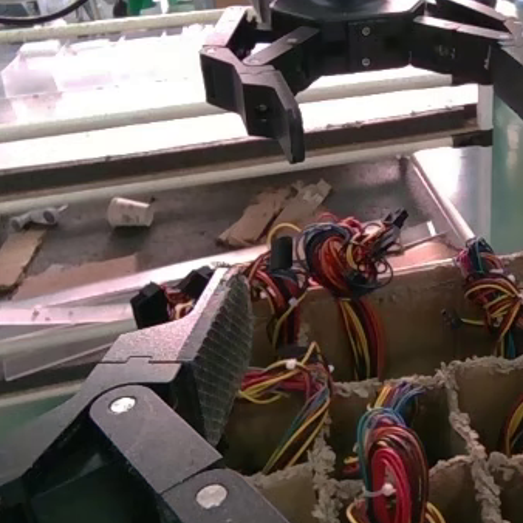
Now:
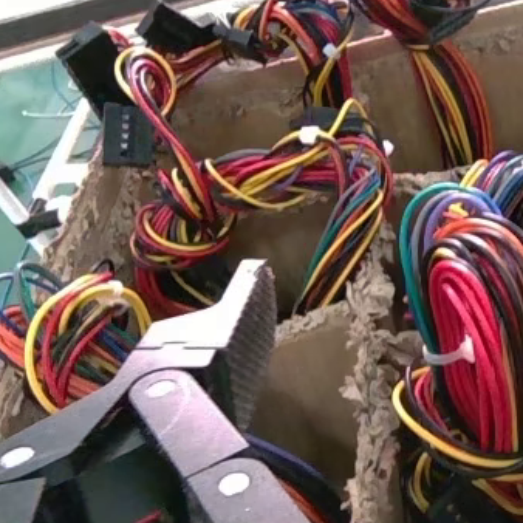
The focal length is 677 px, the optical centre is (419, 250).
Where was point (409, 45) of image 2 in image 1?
[338, 297]
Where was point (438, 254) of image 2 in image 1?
[378, 444]
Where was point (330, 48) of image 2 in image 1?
[293, 301]
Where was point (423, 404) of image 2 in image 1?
[361, 518]
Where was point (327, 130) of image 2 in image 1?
[300, 361]
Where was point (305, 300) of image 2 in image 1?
[279, 460]
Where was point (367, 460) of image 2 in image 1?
out of view
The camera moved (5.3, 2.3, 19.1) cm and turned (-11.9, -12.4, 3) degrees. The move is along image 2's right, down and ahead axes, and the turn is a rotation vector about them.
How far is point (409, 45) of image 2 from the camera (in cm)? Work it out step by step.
In image 1: (338, 297)
Lens distortion: small
Without the rotation = (338, 297) rotated by (11.9, 12.4, -3) degrees = (484, 156)
Disparity in y = 156 - 45 = 111 px
Pixels from centre = 156 - 250 = -94 px
Depth = (focal length · move down - pixels from centre · move ahead) / disparity = (677 · 2.3 - (-94) · 19.1) / 111 = (1557.1 - (-1795.4)) / 111 = 3352.5 / 111 = 30.2 cm
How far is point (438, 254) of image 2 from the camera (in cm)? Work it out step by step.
In image 1: (378, 444)
Lens distortion: small
Without the rotation = (378, 444) rotated by (11.9, 12.4, -3) degrees = (531, 297)
Disparity in x = 531 - 438 = 93 px
Pixels from centre = 531 - 419 = 112 px
Depth = (focal length · move right - pixels from centre · move ahead) / disparity = (677 · 5.3 - 112 · 19.1) / 93 = (3588.1 - 2139.2) / 93 = 1448.9 / 93 = 15.6 cm
